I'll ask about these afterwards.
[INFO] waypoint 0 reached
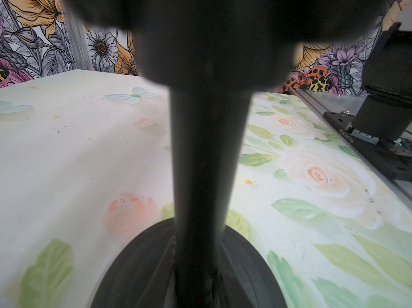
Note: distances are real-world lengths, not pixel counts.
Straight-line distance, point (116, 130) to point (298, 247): twenty-seven centimetres.
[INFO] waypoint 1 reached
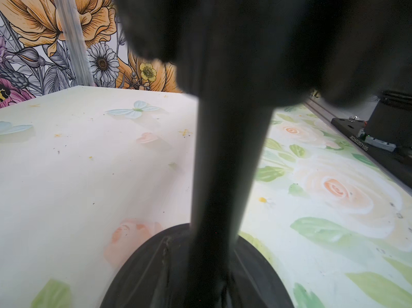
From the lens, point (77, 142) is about twenty-six centimetres away.
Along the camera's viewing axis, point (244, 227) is sixteen centimetres out.
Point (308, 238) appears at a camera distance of sixteen centimetres.
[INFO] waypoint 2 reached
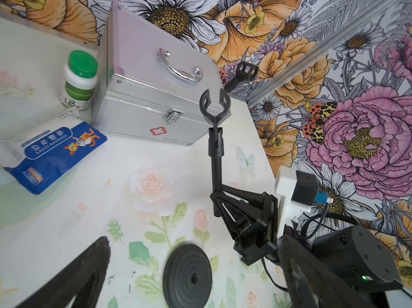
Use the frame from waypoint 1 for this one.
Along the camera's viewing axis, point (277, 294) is twelve centimetres out.
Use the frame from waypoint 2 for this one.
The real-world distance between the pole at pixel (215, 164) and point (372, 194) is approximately sixty-five centimetres.
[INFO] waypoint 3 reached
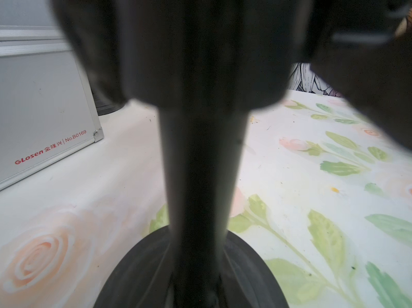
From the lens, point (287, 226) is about sixteen centimetres away.
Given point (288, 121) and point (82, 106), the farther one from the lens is point (288, 121).
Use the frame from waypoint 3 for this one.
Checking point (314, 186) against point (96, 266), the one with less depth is point (96, 266).
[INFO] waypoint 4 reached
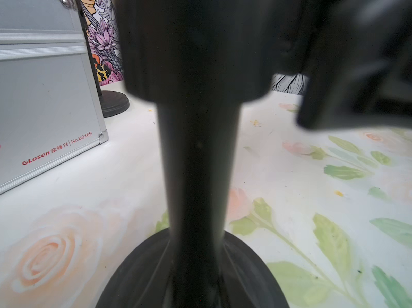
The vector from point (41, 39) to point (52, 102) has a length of five centimetres.
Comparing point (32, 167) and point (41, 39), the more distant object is point (32, 167).
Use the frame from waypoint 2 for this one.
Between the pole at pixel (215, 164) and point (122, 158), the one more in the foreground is the pole at pixel (215, 164).
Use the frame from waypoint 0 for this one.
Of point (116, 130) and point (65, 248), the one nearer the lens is point (65, 248).
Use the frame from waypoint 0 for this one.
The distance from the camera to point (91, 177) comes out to eighteen centimetres.
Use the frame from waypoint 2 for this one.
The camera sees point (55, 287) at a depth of six centimetres.
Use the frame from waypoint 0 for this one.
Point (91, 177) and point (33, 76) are fifty-one centimetres apart.
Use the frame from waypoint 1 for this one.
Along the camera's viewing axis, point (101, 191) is eighteen centimetres out.
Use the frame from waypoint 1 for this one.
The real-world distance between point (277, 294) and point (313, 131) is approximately thirty-one centimetres.
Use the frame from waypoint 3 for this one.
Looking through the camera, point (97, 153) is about twenty-two centimetres away.
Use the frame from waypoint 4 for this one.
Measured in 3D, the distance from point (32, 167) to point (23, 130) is four centimetres.
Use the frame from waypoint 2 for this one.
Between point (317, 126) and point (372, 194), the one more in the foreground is point (372, 194).
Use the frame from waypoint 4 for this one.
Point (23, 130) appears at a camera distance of sixteen centimetres.
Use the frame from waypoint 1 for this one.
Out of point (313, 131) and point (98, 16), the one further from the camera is point (98, 16).
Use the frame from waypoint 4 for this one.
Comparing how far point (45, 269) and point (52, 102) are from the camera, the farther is point (52, 102).
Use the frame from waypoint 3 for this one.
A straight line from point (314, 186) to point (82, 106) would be twenty-nine centimetres long.
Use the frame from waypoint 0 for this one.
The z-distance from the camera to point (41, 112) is twenty-nine centimetres.
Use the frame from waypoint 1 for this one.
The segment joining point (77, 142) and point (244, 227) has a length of twenty-seven centimetres.
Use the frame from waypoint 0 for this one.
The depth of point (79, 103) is thirty-four centimetres.
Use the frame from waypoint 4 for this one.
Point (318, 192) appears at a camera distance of twenty centimetres.
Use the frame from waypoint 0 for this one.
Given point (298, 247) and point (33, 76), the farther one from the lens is point (33, 76).
